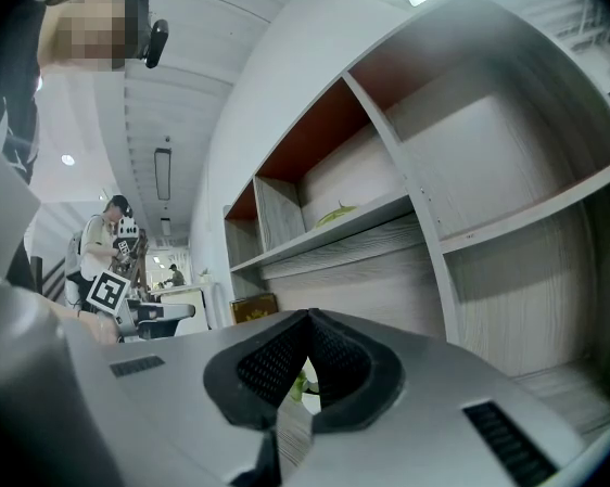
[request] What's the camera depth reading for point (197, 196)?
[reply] Somewhere near 2.473 m.
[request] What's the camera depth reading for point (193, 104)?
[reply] Somewhere near 1.227 m.
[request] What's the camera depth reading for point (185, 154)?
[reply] Somewhere near 1.859 m.
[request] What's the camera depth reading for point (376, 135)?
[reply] Somewhere near 0.275 m.
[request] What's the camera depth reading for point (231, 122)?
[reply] Somewhere near 1.006 m.
